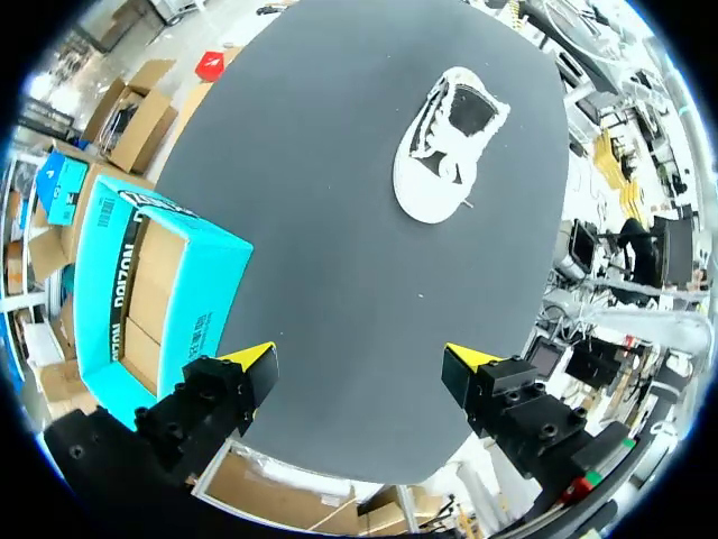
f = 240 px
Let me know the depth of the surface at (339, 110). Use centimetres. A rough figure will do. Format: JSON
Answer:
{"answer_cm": 29}
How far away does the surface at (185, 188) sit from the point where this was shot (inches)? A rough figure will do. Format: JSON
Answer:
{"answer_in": 11}
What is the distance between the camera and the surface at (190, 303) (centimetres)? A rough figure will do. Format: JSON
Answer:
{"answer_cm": 18}
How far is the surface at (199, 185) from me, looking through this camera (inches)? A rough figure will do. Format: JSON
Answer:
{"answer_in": 11}
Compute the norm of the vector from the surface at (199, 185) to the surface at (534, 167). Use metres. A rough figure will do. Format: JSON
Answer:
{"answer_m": 0.56}
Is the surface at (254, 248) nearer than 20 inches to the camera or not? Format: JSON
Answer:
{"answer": true}
